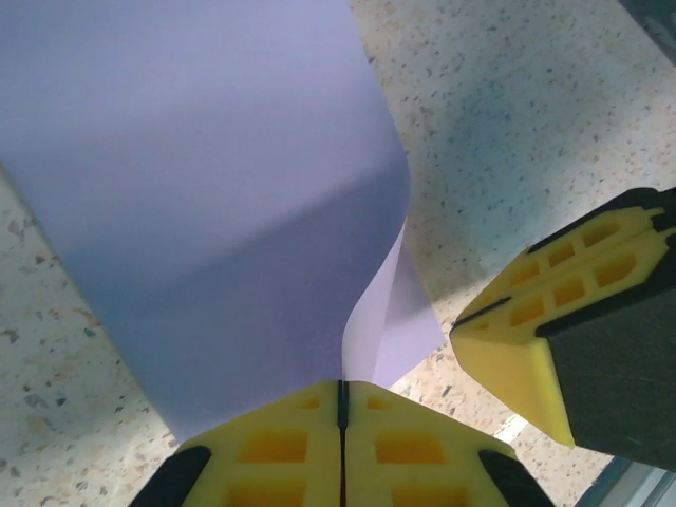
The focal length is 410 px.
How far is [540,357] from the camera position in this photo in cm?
9.8

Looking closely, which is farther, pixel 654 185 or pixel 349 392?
pixel 654 185

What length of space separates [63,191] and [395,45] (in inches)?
4.81

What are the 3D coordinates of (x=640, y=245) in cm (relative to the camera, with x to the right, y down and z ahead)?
(7.3, -0.2, 9.8)

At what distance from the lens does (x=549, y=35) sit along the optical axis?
0.628 ft

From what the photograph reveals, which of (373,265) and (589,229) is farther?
(373,265)

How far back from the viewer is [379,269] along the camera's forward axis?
151 mm

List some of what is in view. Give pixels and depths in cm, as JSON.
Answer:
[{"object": "pale lavender sheet", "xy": [233, 190], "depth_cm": 12.9}]

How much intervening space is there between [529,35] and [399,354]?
0.507ft

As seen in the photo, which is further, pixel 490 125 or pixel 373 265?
pixel 490 125

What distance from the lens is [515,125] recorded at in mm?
182

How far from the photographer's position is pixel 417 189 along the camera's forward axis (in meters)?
0.159

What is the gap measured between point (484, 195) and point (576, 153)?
66 mm

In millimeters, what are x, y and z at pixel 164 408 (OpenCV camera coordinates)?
(-51, 46, 120)

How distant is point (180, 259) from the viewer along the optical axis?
0.122m

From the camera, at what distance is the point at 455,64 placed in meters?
0.167

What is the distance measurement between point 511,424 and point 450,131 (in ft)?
0.427

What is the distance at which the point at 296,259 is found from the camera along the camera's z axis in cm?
13.7
